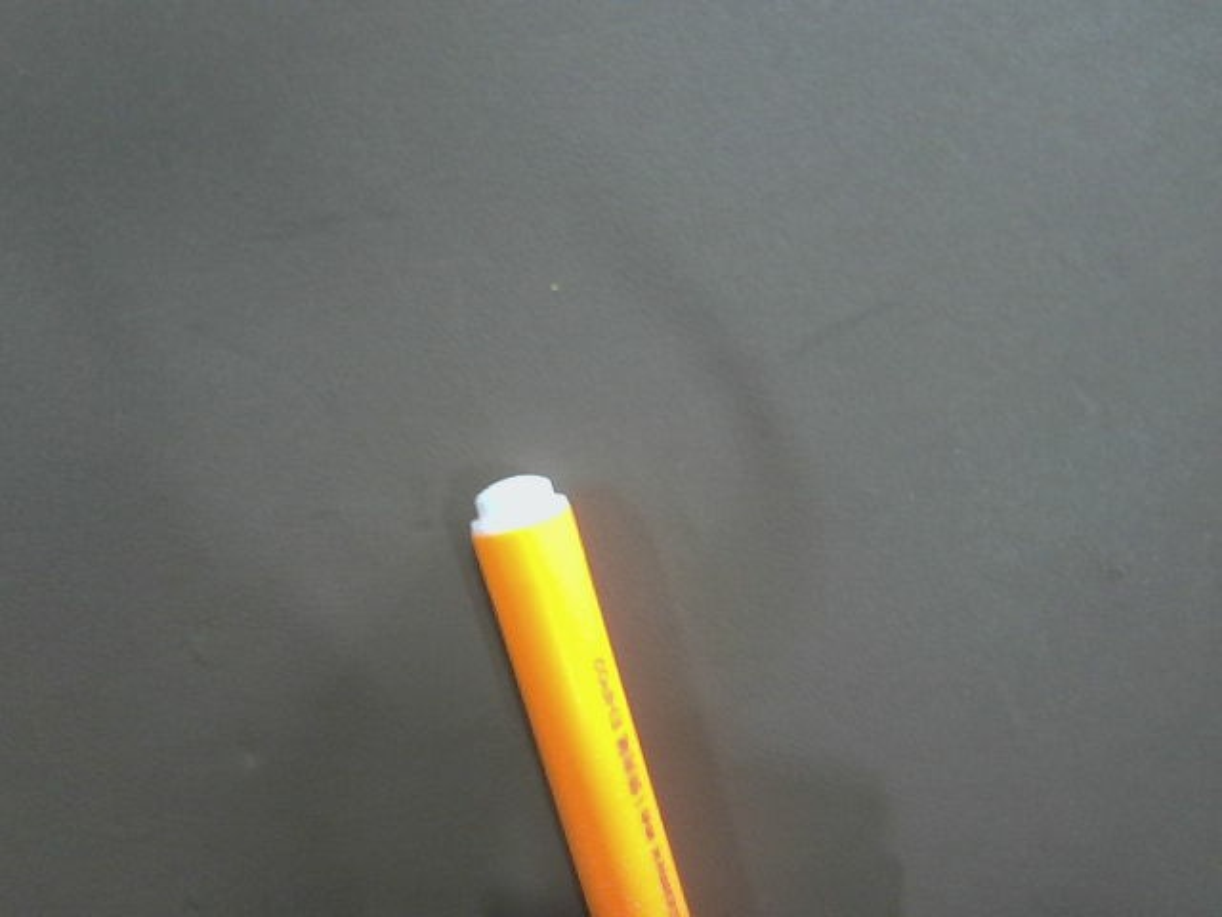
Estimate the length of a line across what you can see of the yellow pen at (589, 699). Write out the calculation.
True size ≈ 1.5 cm
Opposite edges: (529, 717), (623, 689)
Size in pixels = √((623 − 529)² + (717 − 689)²) = 98 px
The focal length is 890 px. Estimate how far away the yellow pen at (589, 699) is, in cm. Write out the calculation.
Depth = focal length × true size / size in pixels = 890 × 1.5 / 98 = 13.6 cm
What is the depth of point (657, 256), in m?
0.141
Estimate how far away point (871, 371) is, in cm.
14.3
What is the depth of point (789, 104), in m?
0.139
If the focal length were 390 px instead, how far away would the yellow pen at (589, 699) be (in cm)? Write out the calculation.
Depth = focal length × true size / size in pixels = 390 × 1.5 / 98 = 6.0 cm
